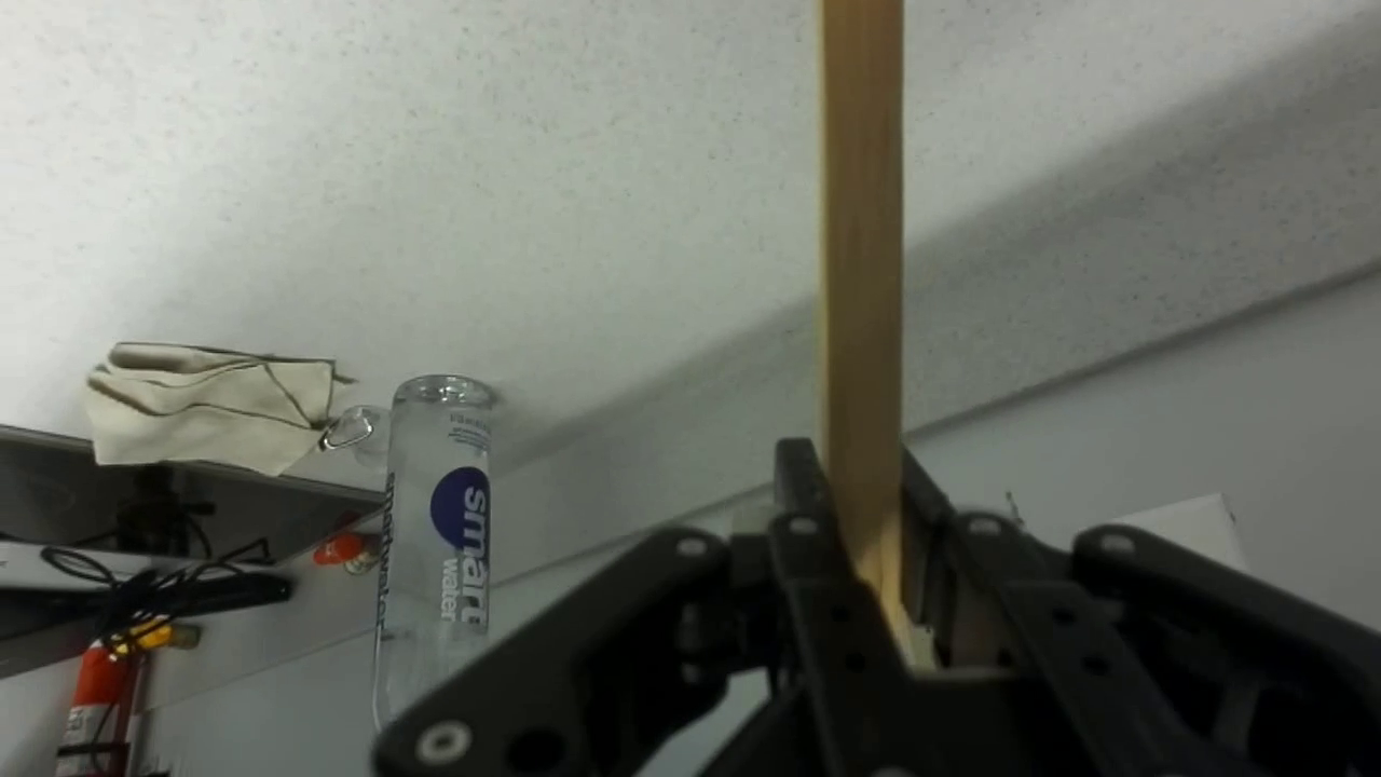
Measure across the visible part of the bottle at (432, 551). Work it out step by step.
True span ~ 7.0 cm
Opposite edges: (381, 550), (488, 554)
Span in the image = sqrt((488 - 381)**2 + (554 - 550)**2) = 107 px
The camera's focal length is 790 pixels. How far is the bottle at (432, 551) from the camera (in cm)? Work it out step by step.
Depth = focal length * true span / span in the image = 790 * 7.0 / 107 = 51.7 cm
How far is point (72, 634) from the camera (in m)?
1.058
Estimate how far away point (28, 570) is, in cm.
89.8
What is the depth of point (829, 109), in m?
0.125
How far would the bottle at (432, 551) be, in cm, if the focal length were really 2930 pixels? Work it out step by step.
Depth = focal length * true span / span in the image = 2930 * 7.0 / 107 = 191.7 cm
